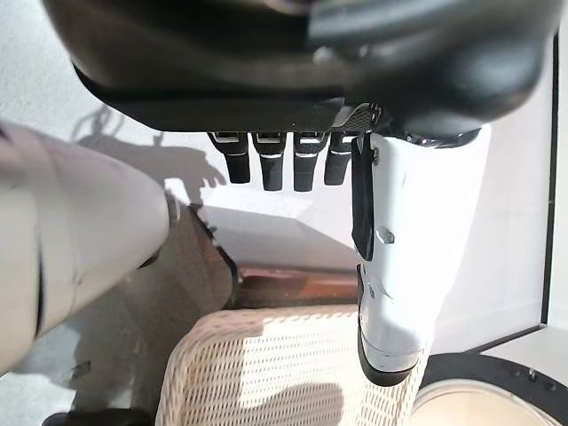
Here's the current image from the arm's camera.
Question: Estimate depth: the point at column 351, row 312.
a. 7 centimetres
b. 19 centimetres
c. 12 centimetres
d. 31 centimetres
Answer: d.

Question: Estimate depth: the point at column 158, row 374.
a. 60 centimetres
b. 29 centimetres
Answer: a.

Question: Estimate depth: the point at column 207, row 214.
a. 64 centimetres
b. 137 centimetres
c. 293 centimetres
Answer: a.

Question: How much is the distance from the point at column 351, row 312 to the point at column 158, row 374?
a. 22 centimetres
b. 51 centimetres
c. 34 centimetres
Answer: b.

